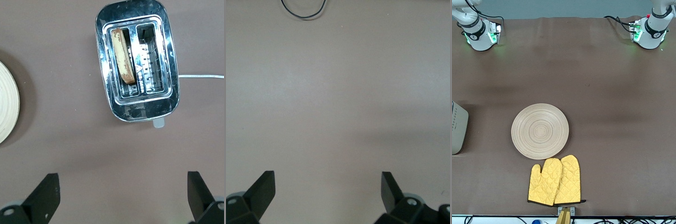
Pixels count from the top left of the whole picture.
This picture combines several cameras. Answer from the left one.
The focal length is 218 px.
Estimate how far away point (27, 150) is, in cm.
64.2
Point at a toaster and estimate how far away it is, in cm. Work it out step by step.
Pixel: (137, 60)
Opposite edges: (127, 0), (148, 119)
Span in pixels = √((148 − 127)² + (119 − 0)²) = 121 px
Physical span ≈ 24.4 cm
Depth = focal length × physical span ÷ span in pixels = 218 × 24.4 ÷ 121 = 44.0 cm
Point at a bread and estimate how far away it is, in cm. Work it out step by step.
Pixel: (123, 63)
Opposite edges: (115, 29), (129, 83)
Span in pixels = √((129 − 115)² + (83 − 29)²) = 56 px
Physical span ≈ 11.1 cm
Depth = focal length × physical span ÷ span in pixels = 218 × 11.1 ÷ 56 = 43.2 cm
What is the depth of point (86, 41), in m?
0.61
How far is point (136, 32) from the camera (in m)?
0.44
